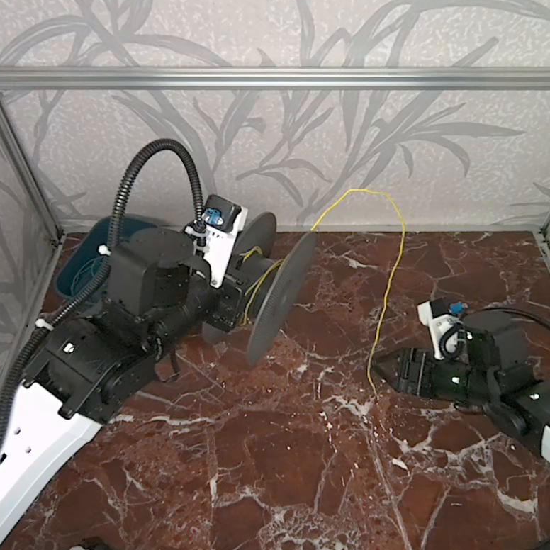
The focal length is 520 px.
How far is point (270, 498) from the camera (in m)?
0.851
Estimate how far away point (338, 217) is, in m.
1.261
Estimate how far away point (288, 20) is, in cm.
91.0
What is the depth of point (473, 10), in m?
0.902
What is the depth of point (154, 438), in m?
0.913
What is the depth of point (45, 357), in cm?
43.9
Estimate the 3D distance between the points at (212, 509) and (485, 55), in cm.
92.9
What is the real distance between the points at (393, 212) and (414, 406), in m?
0.490
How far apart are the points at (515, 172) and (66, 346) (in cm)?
105.7
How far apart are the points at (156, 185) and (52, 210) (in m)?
0.258
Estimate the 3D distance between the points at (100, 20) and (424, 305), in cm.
72.6
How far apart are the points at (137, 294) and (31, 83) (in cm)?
72.2
